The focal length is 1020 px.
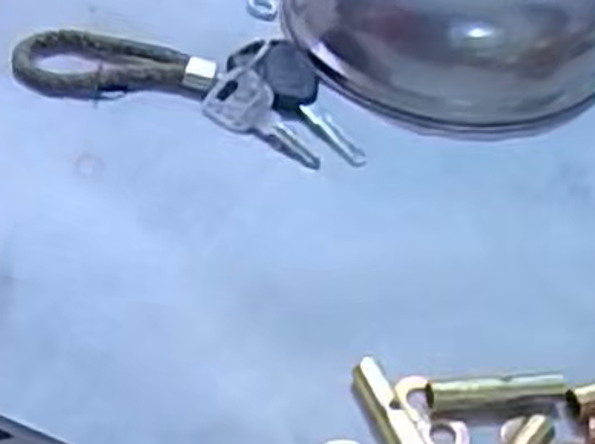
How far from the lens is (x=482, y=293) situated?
0.35 meters

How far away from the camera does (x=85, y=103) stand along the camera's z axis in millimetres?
387

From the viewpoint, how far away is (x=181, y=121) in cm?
38.7

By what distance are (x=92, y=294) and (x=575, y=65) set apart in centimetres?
22.5

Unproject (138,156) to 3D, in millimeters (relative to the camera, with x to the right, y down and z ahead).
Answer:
(-58, -24, 368)

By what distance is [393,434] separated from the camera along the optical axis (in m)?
0.30

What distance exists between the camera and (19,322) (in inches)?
12.36

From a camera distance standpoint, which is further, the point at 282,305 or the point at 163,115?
the point at 163,115

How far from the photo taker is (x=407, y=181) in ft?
1.27

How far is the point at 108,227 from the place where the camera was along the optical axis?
13.54 inches

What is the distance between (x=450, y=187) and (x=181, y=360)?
130 millimetres

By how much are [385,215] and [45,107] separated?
0.13 m

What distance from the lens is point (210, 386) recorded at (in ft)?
1.01

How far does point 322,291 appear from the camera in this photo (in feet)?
1.11

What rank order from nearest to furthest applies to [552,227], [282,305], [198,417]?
[198,417]
[282,305]
[552,227]

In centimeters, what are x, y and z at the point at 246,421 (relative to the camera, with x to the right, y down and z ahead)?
(-1.5, 6.0, 30.5)

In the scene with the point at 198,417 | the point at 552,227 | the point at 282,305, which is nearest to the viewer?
the point at 198,417

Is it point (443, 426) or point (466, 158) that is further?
point (466, 158)

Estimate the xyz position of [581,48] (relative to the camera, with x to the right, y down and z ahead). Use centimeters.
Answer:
(11.5, -7.0, 43.2)

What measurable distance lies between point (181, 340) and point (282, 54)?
0.15m

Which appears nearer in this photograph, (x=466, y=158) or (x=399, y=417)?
(x=399, y=417)

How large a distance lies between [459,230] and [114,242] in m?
0.12

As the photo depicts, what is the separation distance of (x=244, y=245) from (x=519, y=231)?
102mm
